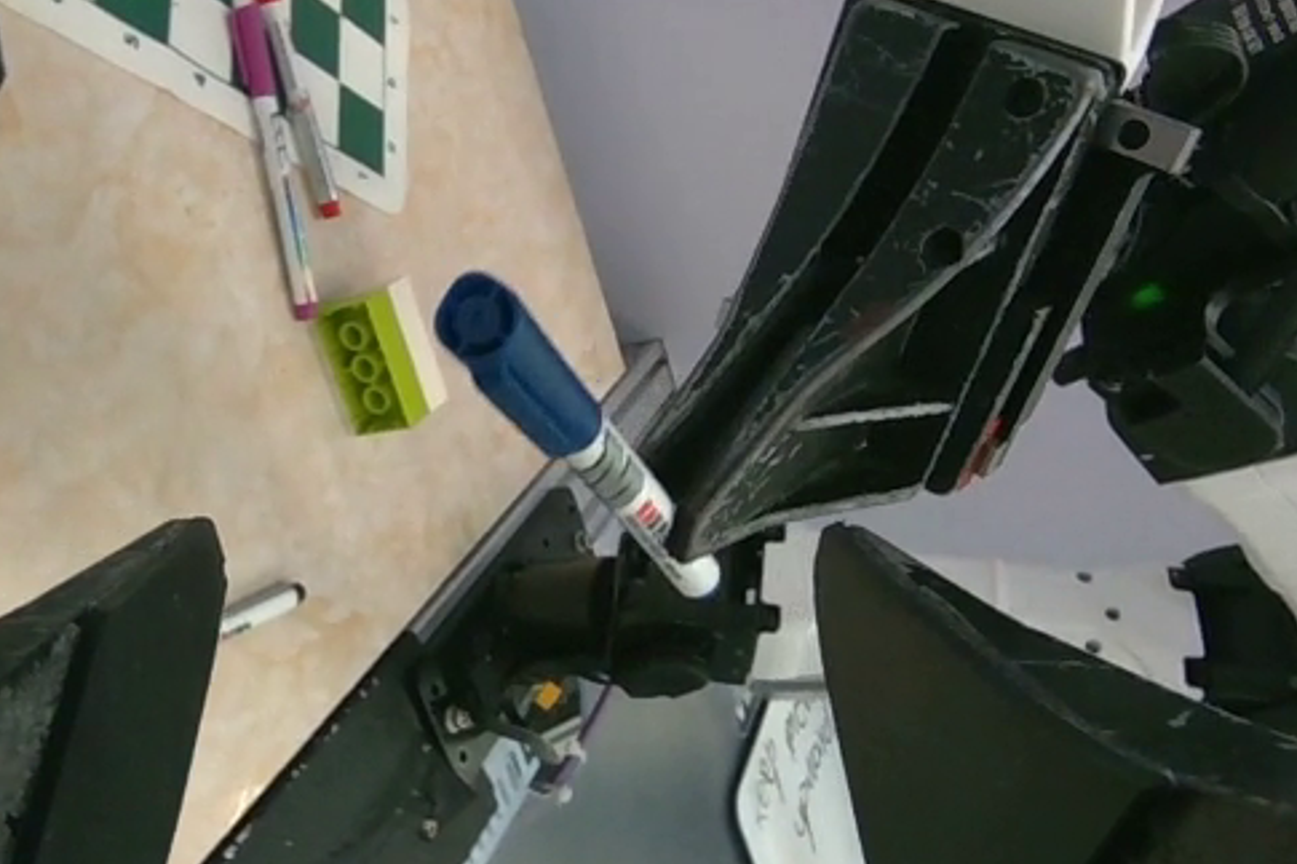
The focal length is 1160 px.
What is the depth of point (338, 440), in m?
0.539
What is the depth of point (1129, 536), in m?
0.815
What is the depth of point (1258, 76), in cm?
26.8
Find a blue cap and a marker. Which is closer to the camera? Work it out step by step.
Blue cap: at (485, 330), depth ≈ 15.0 cm
Marker: at (258, 76), depth ≈ 50.7 cm
Depths: 15.0 < 50.7
Closer to the camera: blue cap
